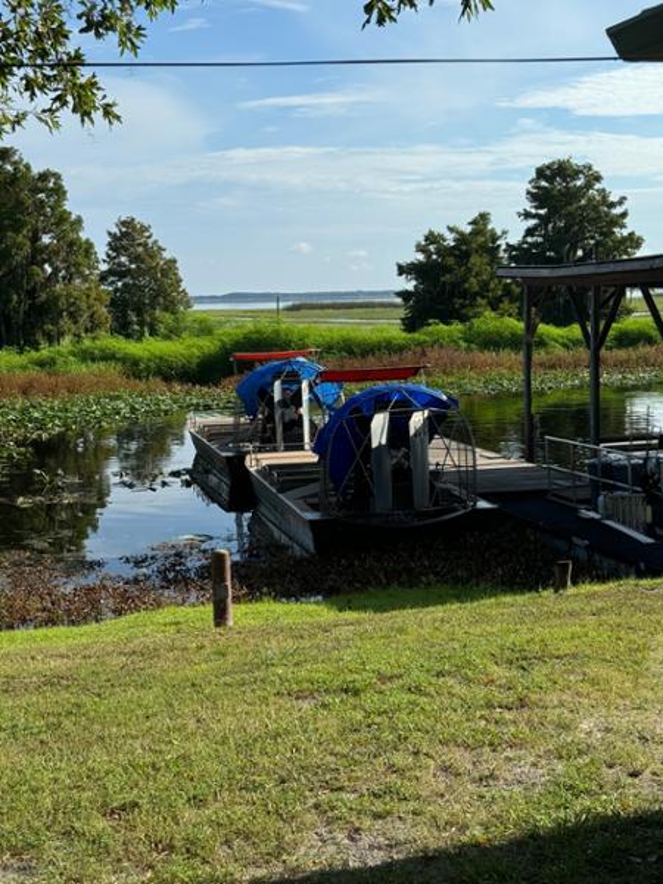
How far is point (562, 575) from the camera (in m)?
12.375
